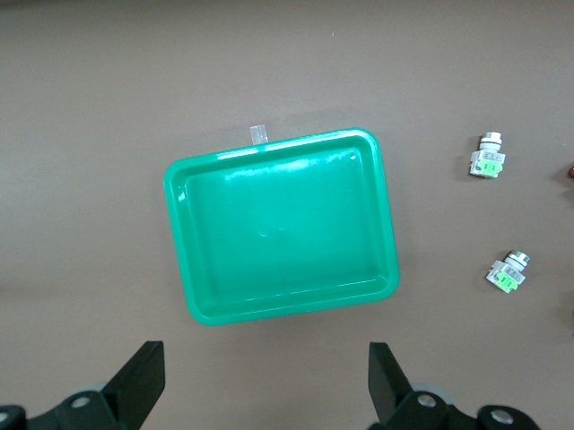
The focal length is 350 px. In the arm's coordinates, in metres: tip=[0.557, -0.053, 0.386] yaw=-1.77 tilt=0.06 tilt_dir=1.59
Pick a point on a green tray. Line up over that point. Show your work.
Green tray: at (282, 227)
Spot straight below the gripper: (298, 232)
Offset right in the picture ≈ -0.025 m
Offset up in the picture ≈ 0.008 m
Picture right, in the arm's axes = (cos(yaw), sin(yaw)) = (cos(-1.77), sin(-1.77)) = (-0.198, -0.980)
Picture up, in the arm's axes = (-sin(yaw), cos(yaw)) = (0.980, -0.198)
Move = offset right × picture right + offset up × picture up = -0.025 × (-0.198, -0.980) + 0.008 × (0.980, -0.198) = (0.013, 0.023) m
Target = tip + move = (0.557, -0.053) + (0.013, 0.023) = (0.570, -0.030) m
Length of the move = √(0.013² + 0.023²) = 0.026 m
Lined up before the move (within 0.02 m)? 0.026 ≥ 0.02, so no
